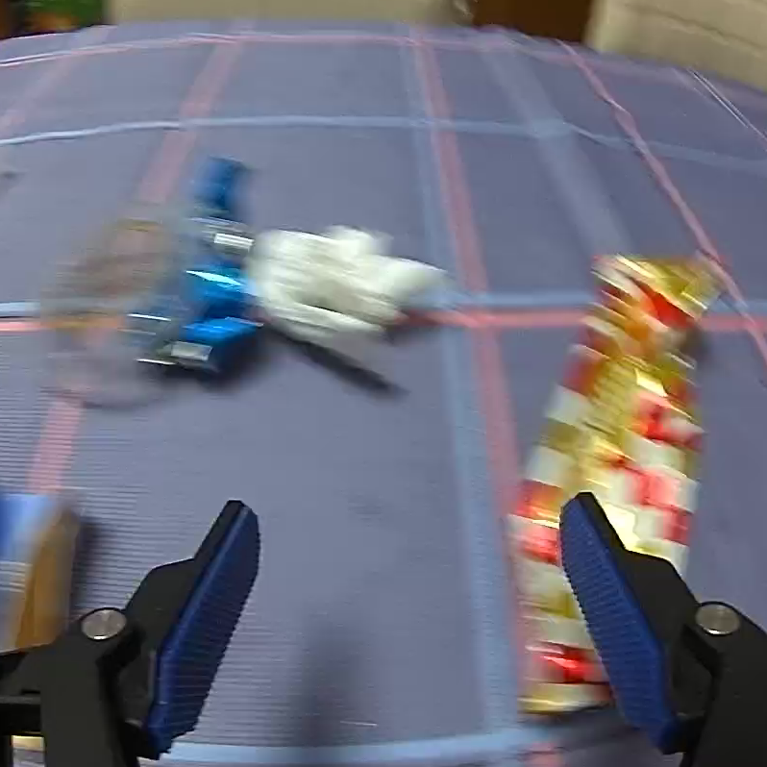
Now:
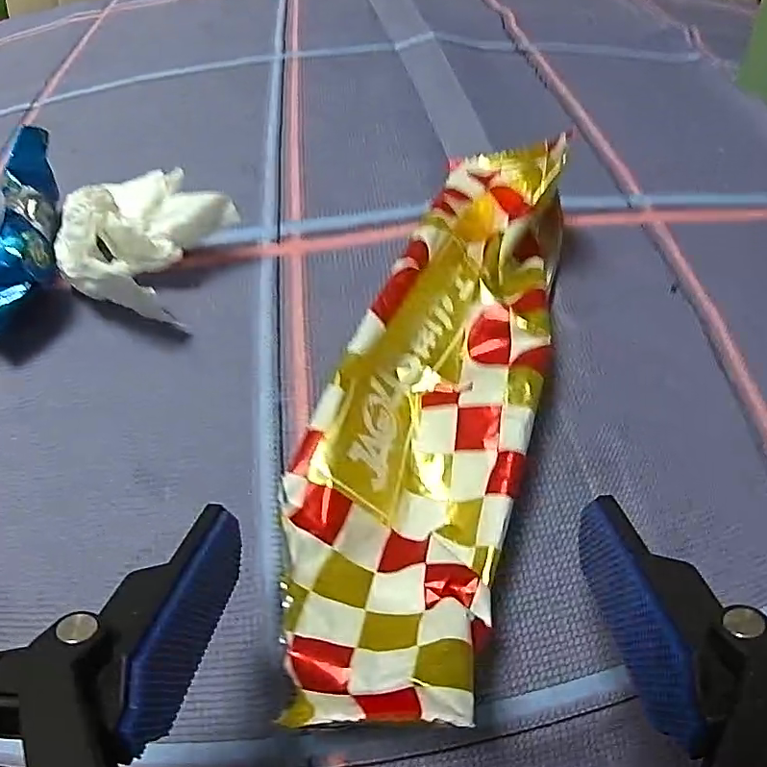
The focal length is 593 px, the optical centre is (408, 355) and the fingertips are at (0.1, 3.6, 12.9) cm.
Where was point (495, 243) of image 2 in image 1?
[650, 340]
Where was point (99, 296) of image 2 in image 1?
[310, 340]
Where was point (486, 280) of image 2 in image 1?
[644, 370]
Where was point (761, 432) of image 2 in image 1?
out of view
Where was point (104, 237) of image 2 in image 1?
[328, 289]
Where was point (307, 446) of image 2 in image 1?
[532, 494]
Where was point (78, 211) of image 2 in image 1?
[295, 258]
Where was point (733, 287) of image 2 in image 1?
out of view
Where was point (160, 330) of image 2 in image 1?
[363, 377]
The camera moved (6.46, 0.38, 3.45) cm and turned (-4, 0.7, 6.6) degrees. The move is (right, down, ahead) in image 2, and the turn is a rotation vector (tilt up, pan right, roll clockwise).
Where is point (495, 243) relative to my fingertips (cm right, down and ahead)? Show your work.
Match in image 1: (650, 340)
Lens distortion: too large to triangulate
Estimated depth: about 18.8 cm
Right of the camera = (x - centre x) * depth / focal length = (495 - 408) * 18.8 / 593 = 2.8 cm
Down from the camera = (y - centre y) * depth / focal length = (243 - 355) * 18.8 / 593 = -3.6 cm
Offset = (right, down, depth) - fingertips = (2.8, -3.6, 18.8) - (0.1, 3.6, 12.9) = (2.7, -7.2, 5.9) cm
Between the fingers? no
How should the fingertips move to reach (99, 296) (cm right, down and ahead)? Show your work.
Match in image 1: (310, 340)
Lens distortion: too large to triangulate
Estimated depth: about 17.9 cm
Right of the camera: about -10.4 cm
Down from the camera: about -2.0 cm
Offset = (right, down, depth) - fingertips = (-10.4, -2.0, 17.9) - (0.1, 3.6, 12.9) = (-10.5, -5.6, 5.0) cm
Between the fingers? no
